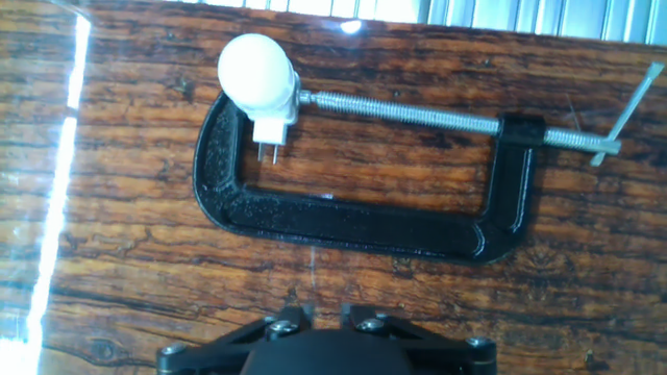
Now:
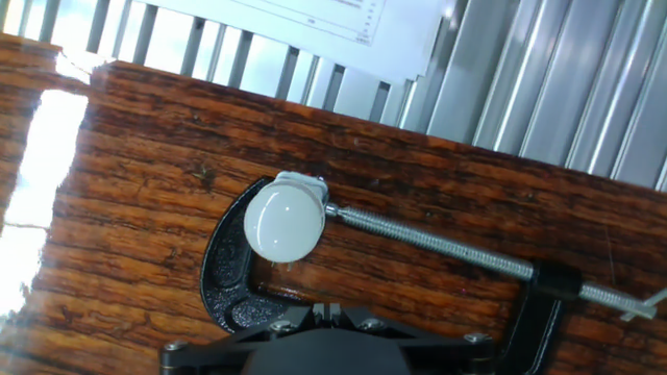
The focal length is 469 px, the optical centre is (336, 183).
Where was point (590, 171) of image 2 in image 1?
[537, 31]
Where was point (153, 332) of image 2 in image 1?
[156, 246]
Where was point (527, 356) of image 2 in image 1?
[509, 209]
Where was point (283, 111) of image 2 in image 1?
[250, 18]
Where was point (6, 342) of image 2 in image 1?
[17, 278]
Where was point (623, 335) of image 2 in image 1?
[598, 181]
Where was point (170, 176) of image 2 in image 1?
[153, 93]
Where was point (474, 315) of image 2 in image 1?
[453, 182]
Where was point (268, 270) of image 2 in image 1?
[256, 169]
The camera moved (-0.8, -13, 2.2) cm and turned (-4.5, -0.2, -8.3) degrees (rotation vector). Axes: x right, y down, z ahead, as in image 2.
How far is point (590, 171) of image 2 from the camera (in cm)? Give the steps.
In image 1: (537, 31)
Lens distortion: small
With the camera's turn undone = (537, 31) rotated by (4.5, 0.2, 8.3) degrees = (567, 21)
Parallax in y = 21 − 171 = -150 px
Pixels from centre = 21 − 183 = -162 px
Depth = (focal length × move down − pixels from centre × move ahead) / parallax = (469 × (-13) − (-162) × 2.2) / (-150) = (-6097 − (-356.4)) / (-150) = -5740.6 / (-150) = 38.3 cm
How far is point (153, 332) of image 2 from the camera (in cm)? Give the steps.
In image 1: (156, 246)
Lens distortion: small
With the camera's turn undone = (156, 246) rotated by (4.5, 0.2, 8.3) degrees = (154, 183)
Parallax in y = 183 − 332 = -149 px
Pixels from centre = 183 − 183 = 0 px
Depth = (focal length × move down − pixels from centre × move ahead) / parallax = (469 × (-13) − 0 × 2.2) / (-149) = (-6097 − 0) / (-149) = -6097 / (-149) = 40.9 cm
